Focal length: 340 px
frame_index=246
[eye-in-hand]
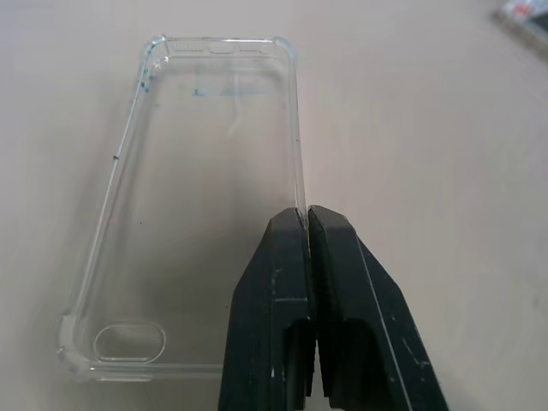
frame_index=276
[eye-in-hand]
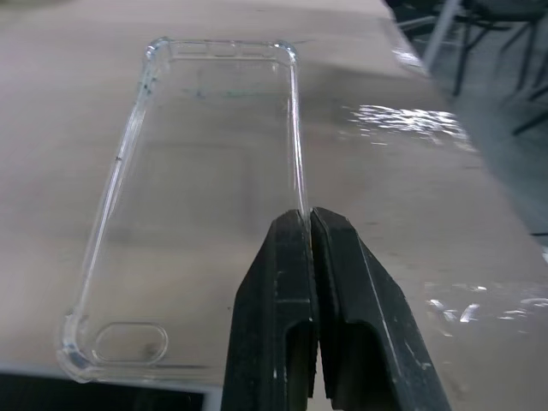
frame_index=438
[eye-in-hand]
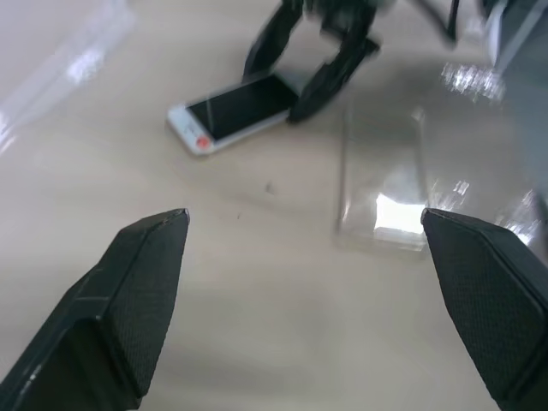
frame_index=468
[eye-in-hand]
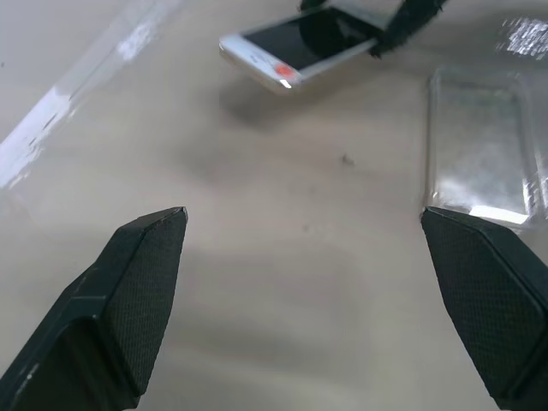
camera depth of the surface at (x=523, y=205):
17.9 centimetres
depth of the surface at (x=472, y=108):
21.6 centimetres
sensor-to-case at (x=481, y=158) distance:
19.6 centimetres
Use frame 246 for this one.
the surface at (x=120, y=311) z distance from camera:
9.1 centimetres
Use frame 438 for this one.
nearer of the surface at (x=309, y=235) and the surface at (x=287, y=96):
the surface at (x=309, y=235)
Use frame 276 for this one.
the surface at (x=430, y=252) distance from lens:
15.6 centimetres
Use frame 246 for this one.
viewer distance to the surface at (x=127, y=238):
10.7 centimetres
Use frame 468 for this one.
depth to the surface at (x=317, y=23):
22.9 centimetres
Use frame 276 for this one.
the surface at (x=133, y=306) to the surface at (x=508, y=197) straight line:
19.9 centimetres
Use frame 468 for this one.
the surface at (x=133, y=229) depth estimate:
7.6 centimetres
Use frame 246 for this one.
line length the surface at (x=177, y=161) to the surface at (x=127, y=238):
3.3 centimetres
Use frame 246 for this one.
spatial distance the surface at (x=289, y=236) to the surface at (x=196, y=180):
5.6 centimetres
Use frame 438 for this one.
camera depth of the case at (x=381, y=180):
23.1 centimetres
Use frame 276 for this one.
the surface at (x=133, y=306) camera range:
12.3 centimetres
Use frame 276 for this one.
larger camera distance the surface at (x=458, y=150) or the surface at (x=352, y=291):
the surface at (x=458, y=150)
